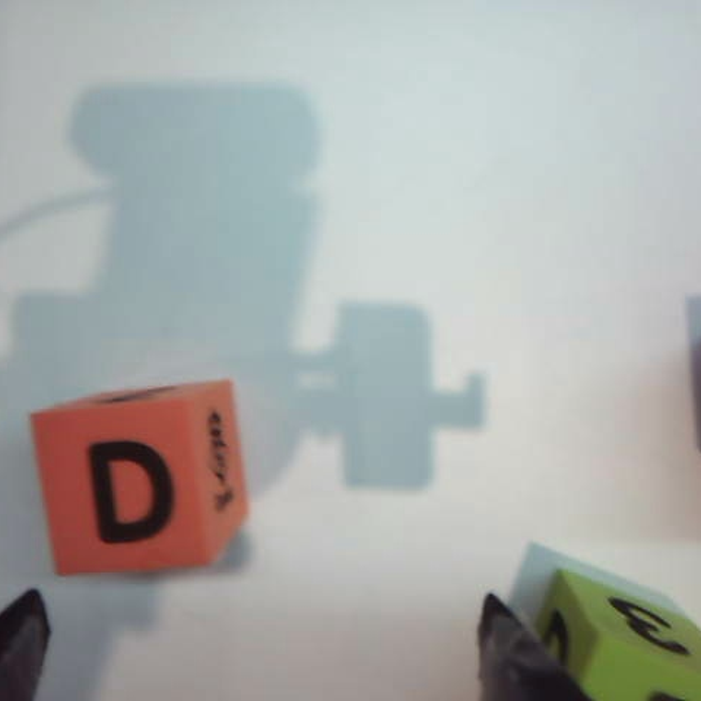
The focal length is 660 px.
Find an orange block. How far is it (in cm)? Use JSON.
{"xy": [140, 466], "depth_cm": 20.0}
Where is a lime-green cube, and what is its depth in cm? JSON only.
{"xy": [627, 649], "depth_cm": 18.8}
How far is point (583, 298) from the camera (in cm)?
23.0
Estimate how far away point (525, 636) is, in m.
0.09
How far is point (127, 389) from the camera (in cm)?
25.3
